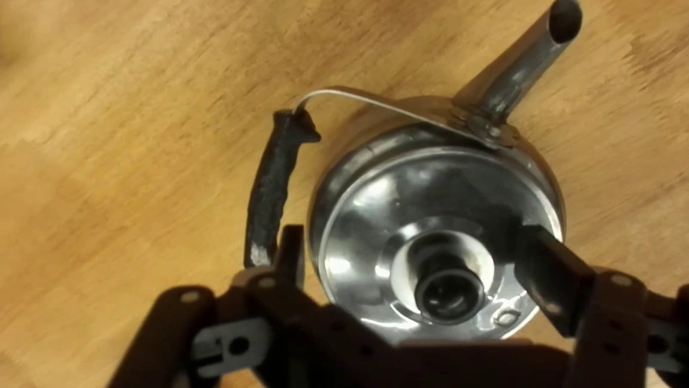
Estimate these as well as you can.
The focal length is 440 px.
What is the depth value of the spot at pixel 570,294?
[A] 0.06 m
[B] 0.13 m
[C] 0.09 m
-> [B]
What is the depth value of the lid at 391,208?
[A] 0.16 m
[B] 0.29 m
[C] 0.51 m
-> [A]
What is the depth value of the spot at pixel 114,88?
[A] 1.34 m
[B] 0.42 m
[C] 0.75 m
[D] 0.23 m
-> [D]
